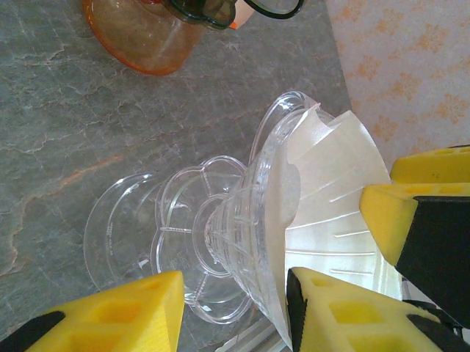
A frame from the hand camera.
The filter at (330, 176), left of the hand or right of it?
Answer: Right.
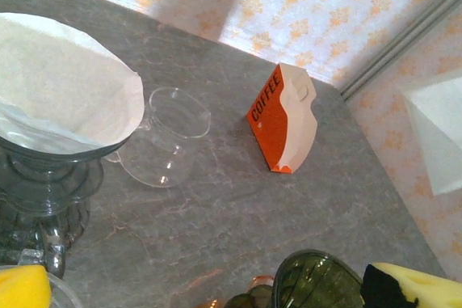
The white filter at (43, 82), left of the hand or right of it?
Answer: Left.
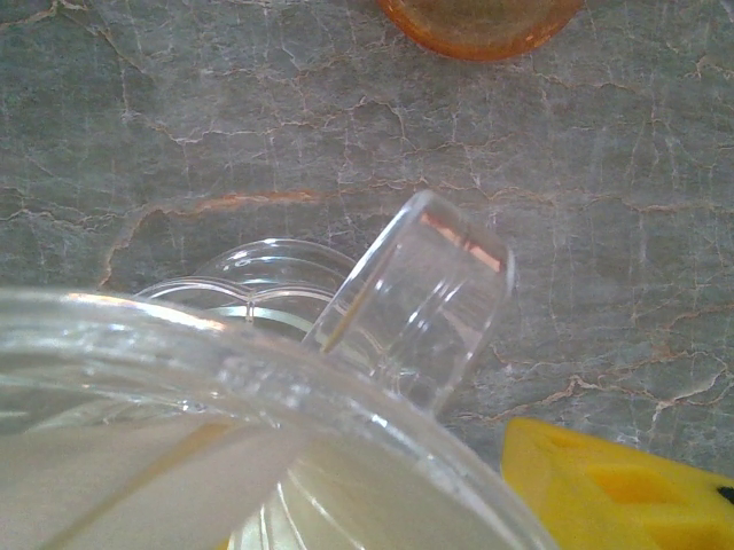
The filter at (115, 481), left of the hand or right of it?
Answer: Left.
